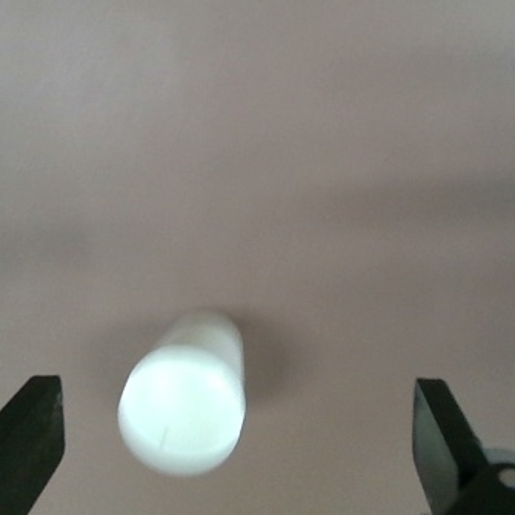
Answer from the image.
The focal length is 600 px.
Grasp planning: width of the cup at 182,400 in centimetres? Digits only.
7.6

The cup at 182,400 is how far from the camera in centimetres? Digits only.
37.4

